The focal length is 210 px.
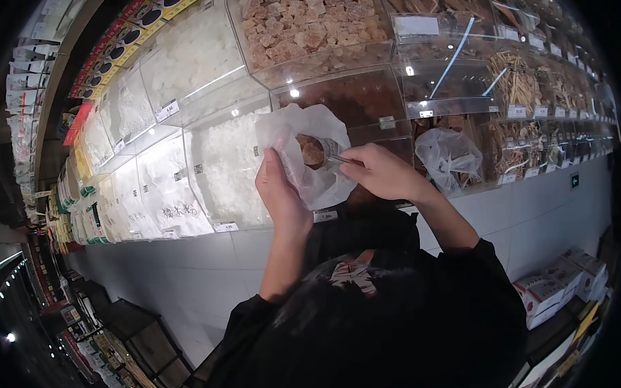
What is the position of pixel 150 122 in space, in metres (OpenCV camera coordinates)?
(-0.557, -0.253, 0.558)

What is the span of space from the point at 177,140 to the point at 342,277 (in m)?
0.690

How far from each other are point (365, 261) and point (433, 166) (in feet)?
1.173

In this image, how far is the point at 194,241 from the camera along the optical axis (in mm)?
1840

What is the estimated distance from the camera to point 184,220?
0.712 m

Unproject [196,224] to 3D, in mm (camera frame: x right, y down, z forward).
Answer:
(-423, 113, 710)

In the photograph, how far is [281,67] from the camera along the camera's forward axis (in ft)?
1.410

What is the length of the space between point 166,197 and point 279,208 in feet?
2.266

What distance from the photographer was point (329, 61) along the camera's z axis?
44.2cm

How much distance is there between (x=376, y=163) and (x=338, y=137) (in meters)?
0.102

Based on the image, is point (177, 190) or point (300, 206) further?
point (177, 190)

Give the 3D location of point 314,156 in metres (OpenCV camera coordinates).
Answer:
(0.007, -0.067, 0.379)

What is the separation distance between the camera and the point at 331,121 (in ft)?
1.187

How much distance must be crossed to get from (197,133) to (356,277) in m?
0.691

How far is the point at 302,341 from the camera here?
8.42 inches

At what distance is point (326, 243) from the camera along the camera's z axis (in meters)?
0.487

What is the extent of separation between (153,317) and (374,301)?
3.628 m

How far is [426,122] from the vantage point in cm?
60.9

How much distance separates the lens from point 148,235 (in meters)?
0.782
